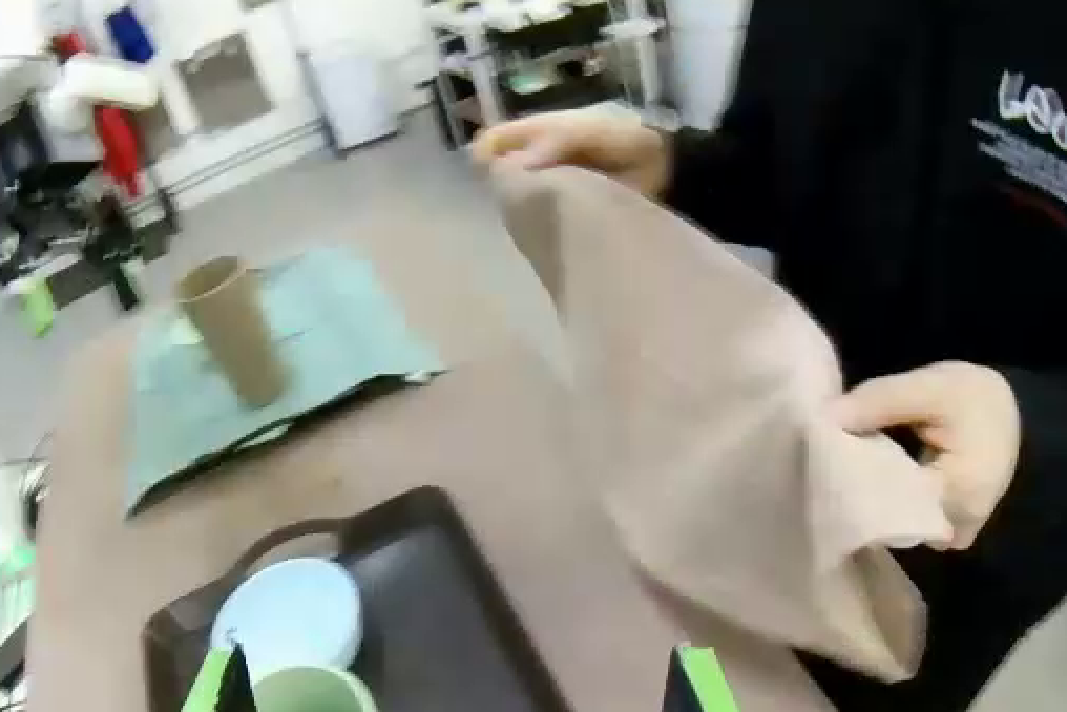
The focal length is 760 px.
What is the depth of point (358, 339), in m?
0.85
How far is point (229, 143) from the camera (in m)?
3.86
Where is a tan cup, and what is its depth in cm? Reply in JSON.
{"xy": [217, 292], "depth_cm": 72.5}
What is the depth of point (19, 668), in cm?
84.9
